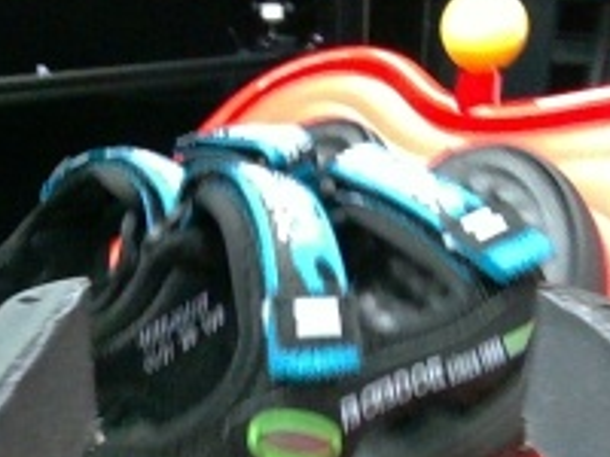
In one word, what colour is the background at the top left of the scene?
Black
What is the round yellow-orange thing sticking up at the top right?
A ball-shaped knob
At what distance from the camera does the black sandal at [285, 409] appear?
approximately 6.2 inches
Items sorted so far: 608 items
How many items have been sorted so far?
608 items
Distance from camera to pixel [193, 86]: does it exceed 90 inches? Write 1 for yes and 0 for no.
0
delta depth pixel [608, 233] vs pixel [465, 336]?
approximately 2.0 inches
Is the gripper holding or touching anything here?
Its jaws are on either side of the black and blue footwear, but it's unclear whether they are touching it.
